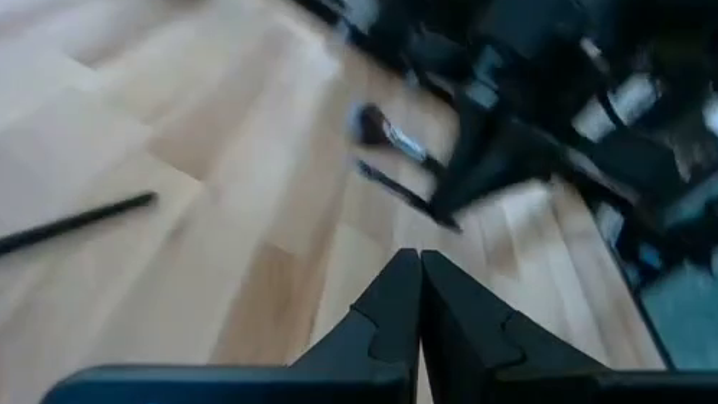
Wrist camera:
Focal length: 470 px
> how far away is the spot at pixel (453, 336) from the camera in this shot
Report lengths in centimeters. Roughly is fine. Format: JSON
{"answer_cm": 7}
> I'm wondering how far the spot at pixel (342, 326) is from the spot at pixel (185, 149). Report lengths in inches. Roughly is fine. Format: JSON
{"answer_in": 10}
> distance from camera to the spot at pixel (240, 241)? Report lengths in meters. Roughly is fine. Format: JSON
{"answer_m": 0.26}
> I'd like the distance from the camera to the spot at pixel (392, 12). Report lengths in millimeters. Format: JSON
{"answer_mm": 564}
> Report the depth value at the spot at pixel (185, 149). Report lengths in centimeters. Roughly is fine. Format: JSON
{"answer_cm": 29}
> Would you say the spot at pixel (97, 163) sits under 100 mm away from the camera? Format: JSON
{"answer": false}
